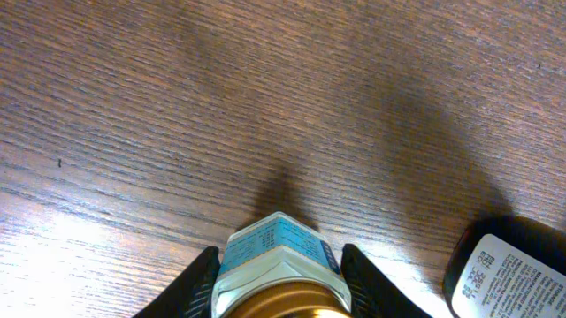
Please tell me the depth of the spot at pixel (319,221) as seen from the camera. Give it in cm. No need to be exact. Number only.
12
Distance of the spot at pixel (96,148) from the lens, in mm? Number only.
105
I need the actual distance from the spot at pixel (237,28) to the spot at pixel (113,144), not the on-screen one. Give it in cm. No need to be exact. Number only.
6
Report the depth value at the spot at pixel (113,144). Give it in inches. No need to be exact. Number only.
4
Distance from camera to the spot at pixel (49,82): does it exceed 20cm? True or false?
False.
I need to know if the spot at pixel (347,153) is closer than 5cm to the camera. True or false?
False.
